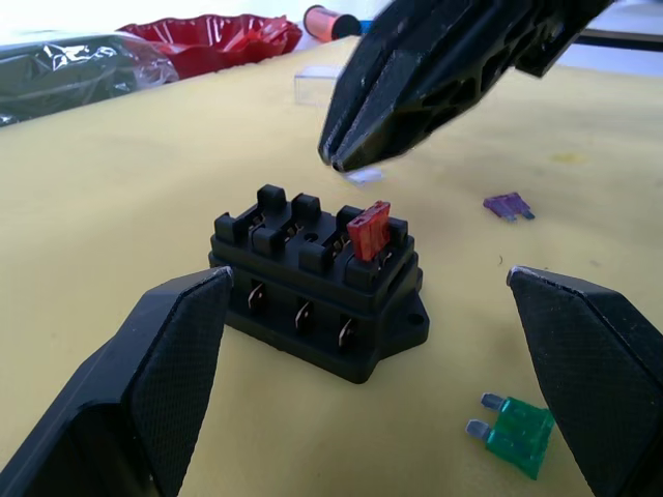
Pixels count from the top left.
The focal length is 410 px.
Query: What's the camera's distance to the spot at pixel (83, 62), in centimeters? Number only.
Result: 37.8
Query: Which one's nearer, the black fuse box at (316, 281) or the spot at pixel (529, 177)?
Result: black fuse box at (316, 281)
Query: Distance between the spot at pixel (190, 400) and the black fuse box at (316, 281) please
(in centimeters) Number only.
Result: 6.0
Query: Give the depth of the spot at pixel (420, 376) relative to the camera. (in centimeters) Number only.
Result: 12.5
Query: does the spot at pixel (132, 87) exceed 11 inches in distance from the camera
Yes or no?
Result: Yes.
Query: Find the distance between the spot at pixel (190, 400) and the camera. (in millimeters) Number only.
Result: 73
